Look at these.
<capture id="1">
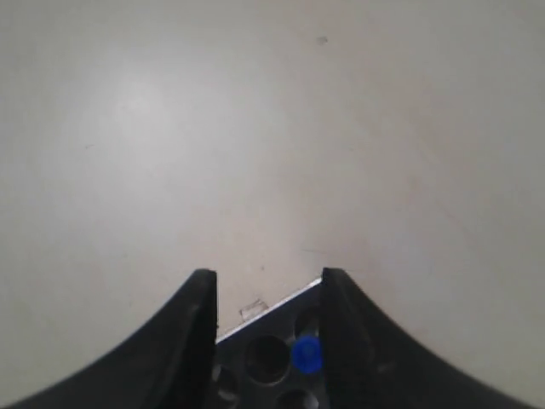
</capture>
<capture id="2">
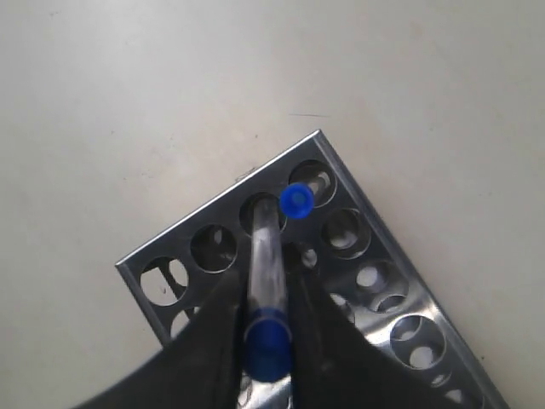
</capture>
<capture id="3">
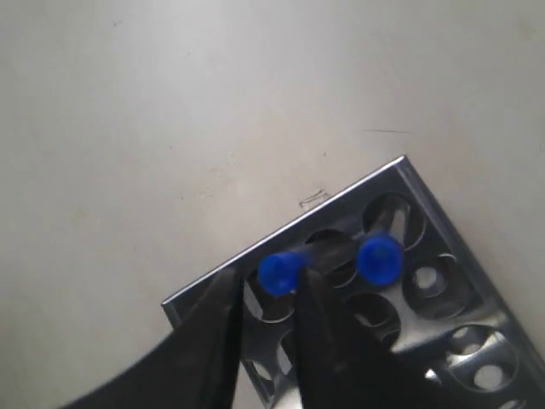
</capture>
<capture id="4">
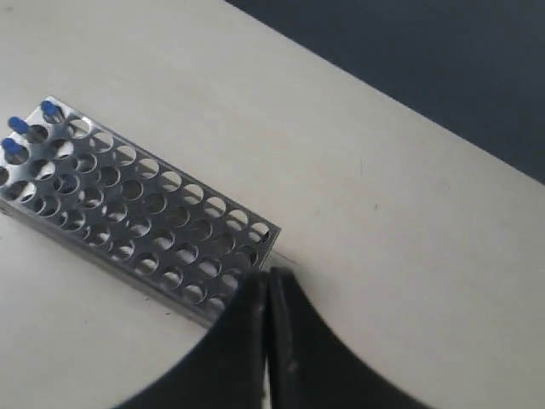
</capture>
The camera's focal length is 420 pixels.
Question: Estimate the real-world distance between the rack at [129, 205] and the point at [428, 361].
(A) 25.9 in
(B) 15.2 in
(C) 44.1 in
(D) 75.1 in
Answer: (B)

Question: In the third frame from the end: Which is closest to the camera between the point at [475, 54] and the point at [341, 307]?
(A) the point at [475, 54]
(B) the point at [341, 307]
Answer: (B)

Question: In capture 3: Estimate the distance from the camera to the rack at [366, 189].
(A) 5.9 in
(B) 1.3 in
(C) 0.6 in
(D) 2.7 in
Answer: (A)

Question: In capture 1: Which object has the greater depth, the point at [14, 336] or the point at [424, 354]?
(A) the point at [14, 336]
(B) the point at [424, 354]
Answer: (A)

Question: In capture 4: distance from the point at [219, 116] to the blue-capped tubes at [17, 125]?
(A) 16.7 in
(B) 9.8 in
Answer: (B)

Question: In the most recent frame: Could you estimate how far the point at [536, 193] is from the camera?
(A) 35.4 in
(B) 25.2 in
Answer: (B)

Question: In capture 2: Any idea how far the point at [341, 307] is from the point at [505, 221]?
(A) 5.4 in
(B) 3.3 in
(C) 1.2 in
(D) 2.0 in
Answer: (A)

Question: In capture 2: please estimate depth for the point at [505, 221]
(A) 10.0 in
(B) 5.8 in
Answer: (A)

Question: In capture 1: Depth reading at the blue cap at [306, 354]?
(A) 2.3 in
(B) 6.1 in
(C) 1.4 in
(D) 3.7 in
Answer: (B)

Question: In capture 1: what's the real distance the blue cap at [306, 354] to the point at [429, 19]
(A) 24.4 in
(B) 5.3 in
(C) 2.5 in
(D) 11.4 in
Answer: (D)

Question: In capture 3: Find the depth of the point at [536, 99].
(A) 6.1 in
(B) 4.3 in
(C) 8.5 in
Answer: (C)

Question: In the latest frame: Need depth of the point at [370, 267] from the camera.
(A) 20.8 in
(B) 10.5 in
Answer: (A)

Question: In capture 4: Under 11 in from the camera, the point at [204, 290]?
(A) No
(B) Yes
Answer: (A)

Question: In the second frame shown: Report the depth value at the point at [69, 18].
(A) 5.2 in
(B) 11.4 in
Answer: (B)

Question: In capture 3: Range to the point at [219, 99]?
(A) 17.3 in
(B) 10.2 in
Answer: (B)

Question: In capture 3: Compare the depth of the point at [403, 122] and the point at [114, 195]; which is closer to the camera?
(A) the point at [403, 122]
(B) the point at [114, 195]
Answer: (A)

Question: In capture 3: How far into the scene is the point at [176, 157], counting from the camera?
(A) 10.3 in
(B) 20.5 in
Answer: (A)

